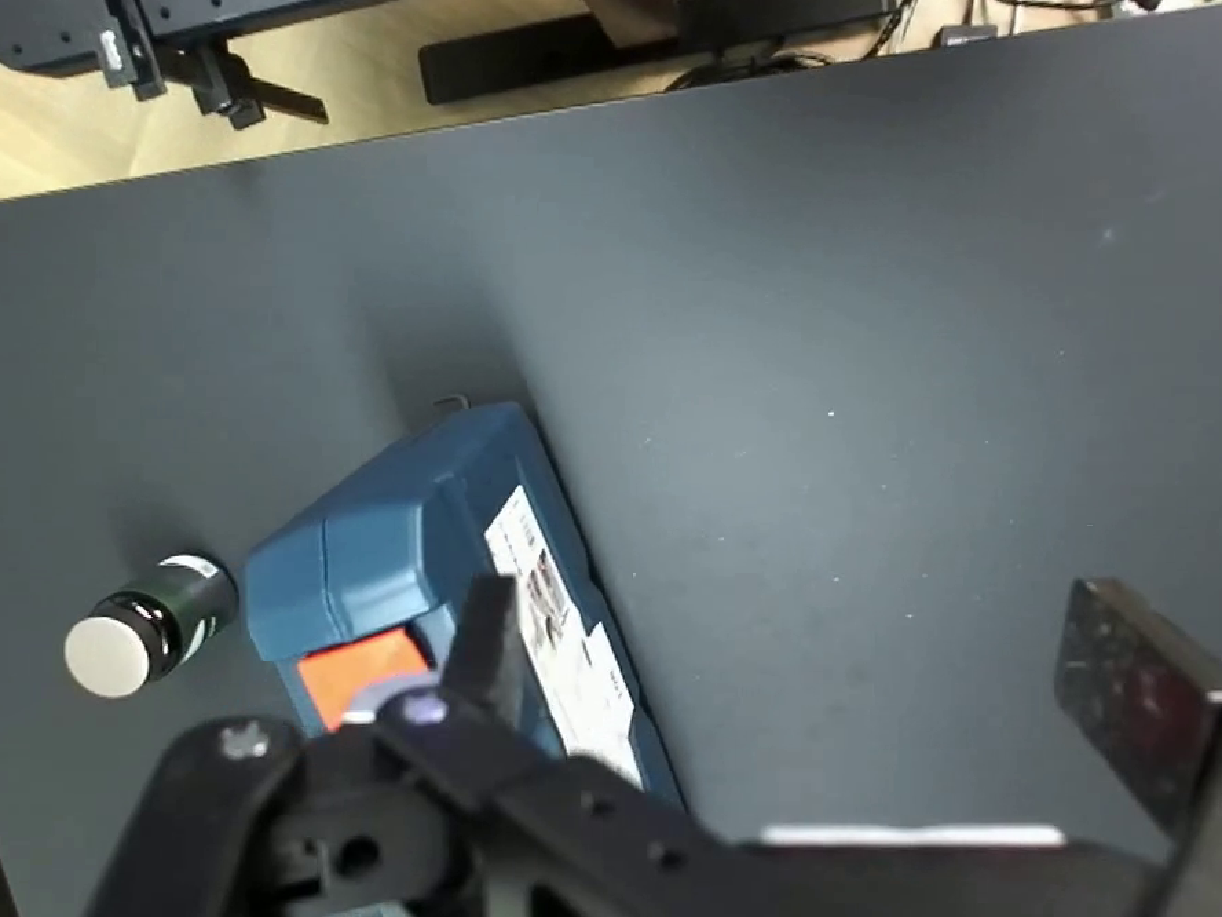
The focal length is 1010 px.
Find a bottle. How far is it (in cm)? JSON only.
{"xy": [146, 628], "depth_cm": 64.5}
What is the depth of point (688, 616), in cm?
71.3
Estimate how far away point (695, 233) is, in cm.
64.0
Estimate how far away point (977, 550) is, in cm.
68.1
